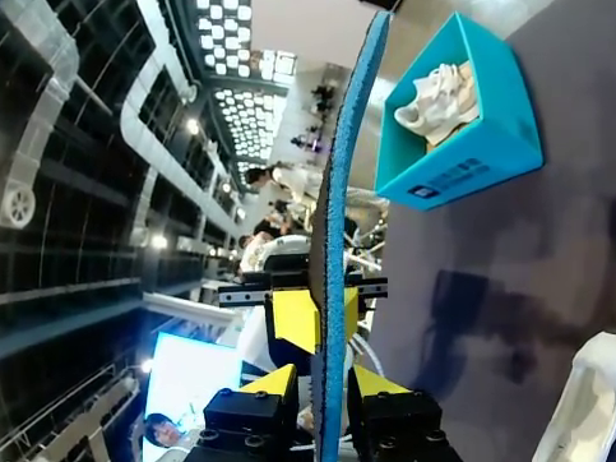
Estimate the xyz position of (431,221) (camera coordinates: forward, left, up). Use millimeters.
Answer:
(587, -290, 29)

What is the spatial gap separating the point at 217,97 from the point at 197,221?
3778 millimetres

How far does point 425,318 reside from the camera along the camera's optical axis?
20.57 inches

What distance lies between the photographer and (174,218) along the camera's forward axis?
6.875 metres

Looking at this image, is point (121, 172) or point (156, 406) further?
point (121, 172)

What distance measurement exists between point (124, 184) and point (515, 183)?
253.91 inches

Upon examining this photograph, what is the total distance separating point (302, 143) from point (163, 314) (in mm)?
5988

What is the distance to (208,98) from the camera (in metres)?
7.054

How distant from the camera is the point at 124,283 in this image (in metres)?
5.279

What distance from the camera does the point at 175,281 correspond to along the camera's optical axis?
273.11 inches

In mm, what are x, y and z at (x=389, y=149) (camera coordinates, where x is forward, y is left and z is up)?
(632, -200, 207)

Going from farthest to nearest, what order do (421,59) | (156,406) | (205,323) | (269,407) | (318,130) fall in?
(318,130) > (205,323) > (156,406) > (421,59) > (269,407)

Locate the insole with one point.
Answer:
(337, 208)

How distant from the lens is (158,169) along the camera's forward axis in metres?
5.814

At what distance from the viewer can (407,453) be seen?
0.168 feet

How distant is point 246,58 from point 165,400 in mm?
7427

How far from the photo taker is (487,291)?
1.183ft

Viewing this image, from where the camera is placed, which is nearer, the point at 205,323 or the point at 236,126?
the point at 205,323
